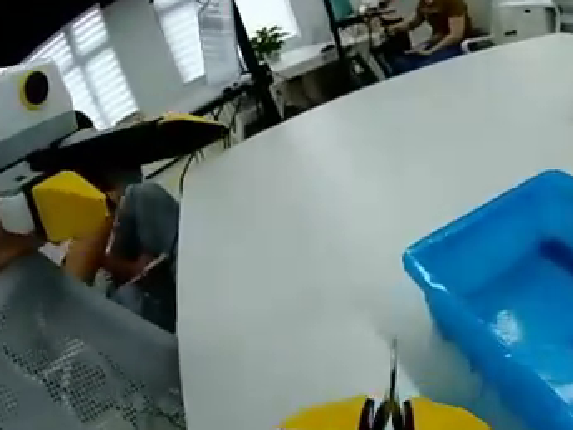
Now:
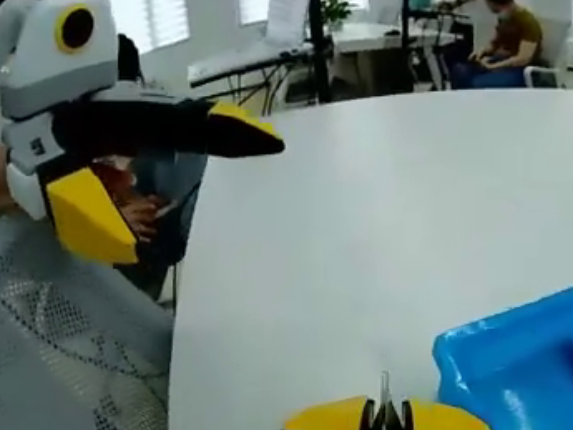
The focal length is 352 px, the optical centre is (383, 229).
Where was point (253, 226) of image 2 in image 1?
[232, 239]
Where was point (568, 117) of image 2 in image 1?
[506, 66]
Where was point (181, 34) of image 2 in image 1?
[129, 108]
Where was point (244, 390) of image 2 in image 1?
[251, 374]
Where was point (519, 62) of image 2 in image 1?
[454, 39]
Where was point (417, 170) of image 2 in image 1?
[371, 148]
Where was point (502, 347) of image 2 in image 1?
[477, 255]
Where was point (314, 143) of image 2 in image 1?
[272, 156]
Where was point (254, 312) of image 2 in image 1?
[247, 306]
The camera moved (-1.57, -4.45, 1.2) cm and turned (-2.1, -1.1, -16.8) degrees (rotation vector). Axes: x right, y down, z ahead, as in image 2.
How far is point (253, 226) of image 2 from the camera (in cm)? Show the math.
In image 1: (232, 239)
Lens distortion: too large to triangulate
Depth by eye ≈ 33.7 cm
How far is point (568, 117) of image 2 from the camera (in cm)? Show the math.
In image 1: (506, 66)
Lens distortion: too large to triangulate
Depth by eye ≈ 60.7 cm
